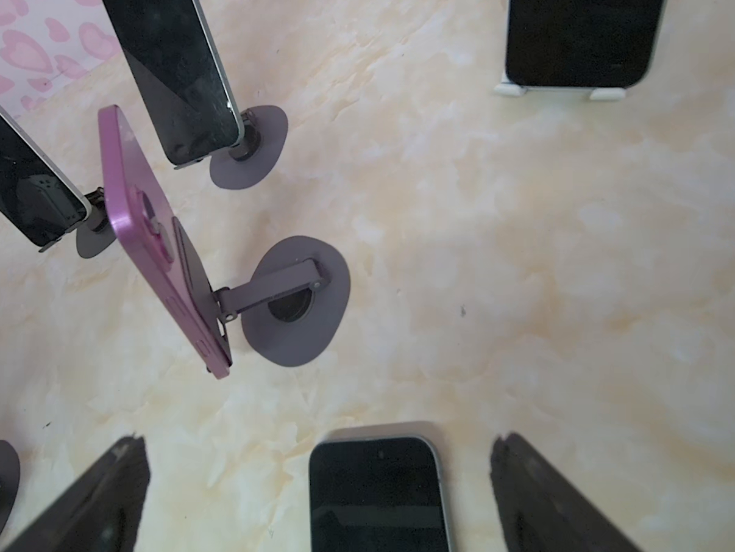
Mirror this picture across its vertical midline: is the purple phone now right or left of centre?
right
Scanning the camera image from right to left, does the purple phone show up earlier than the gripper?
no
